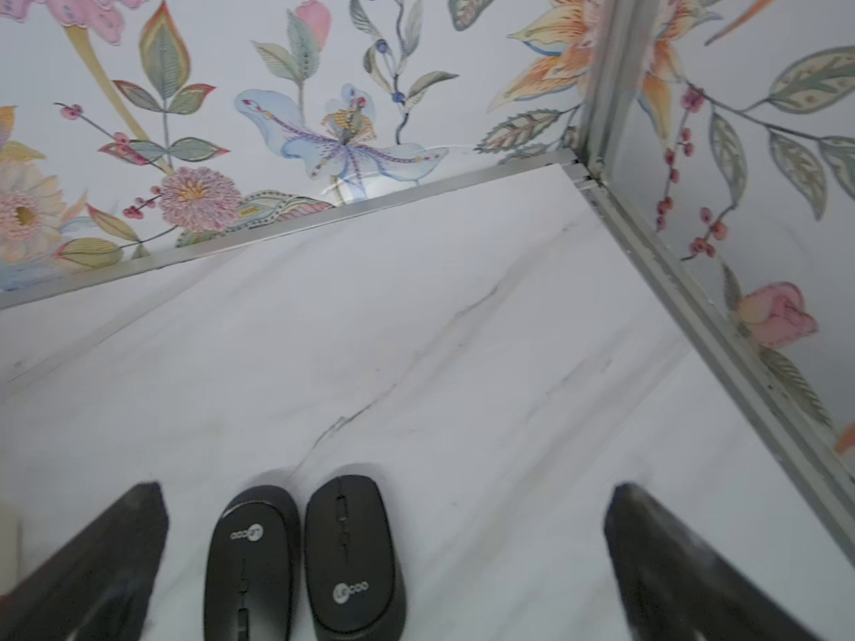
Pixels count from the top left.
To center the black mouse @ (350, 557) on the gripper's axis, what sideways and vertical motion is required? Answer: The move is 2.2 cm to the left and 19.7 cm down.
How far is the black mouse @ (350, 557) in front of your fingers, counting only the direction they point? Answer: 11.3 cm along the approach axis.
